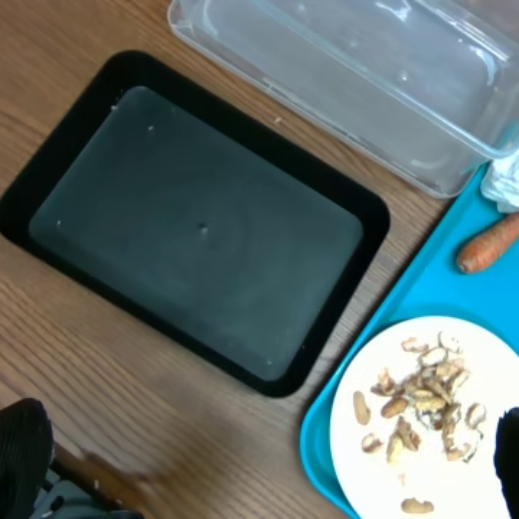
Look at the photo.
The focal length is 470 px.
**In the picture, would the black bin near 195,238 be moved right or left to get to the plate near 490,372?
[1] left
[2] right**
2

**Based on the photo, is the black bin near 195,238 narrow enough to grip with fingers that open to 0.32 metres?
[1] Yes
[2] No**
1

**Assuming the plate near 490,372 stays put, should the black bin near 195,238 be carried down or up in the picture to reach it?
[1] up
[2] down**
2

